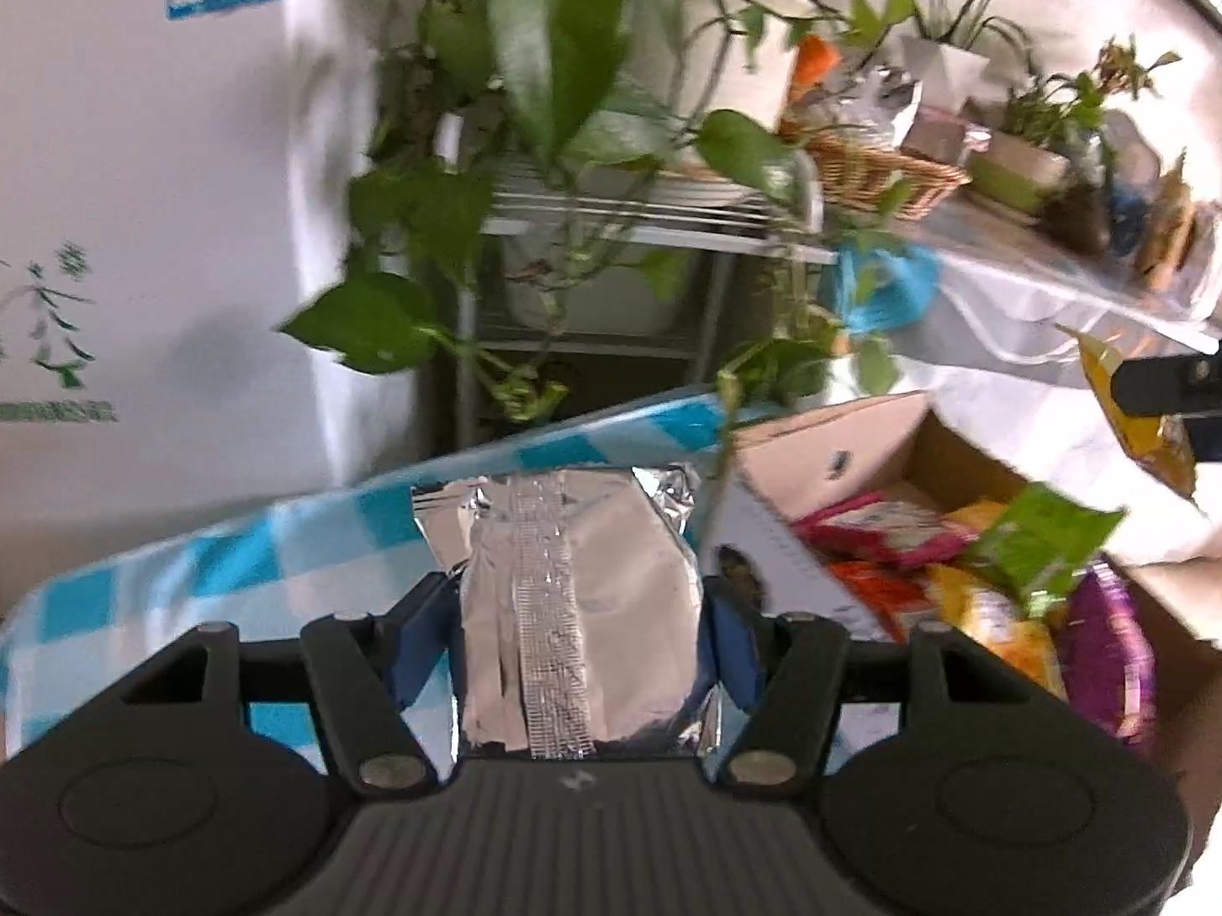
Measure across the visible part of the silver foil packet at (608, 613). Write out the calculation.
Actual span ≈ 4.8 cm
Opposite edges: (462, 628), (701, 604)
Span in pixels = √((701 - 462)² + (628 - 604)²) = 240 px
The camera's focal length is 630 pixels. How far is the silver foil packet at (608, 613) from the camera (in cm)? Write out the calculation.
Distance from the camera = focal length · actual span / span in pixels = 630 · 4.8 / 240 = 12.6 cm
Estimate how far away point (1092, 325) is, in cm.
45.2
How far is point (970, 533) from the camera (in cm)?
29.0
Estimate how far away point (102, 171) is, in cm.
23.1
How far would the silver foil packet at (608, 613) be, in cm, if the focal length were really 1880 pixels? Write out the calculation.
Distance from the camera = focal length · actual span / span in pixels = 1880 · 4.8 / 240 = 37.6 cm
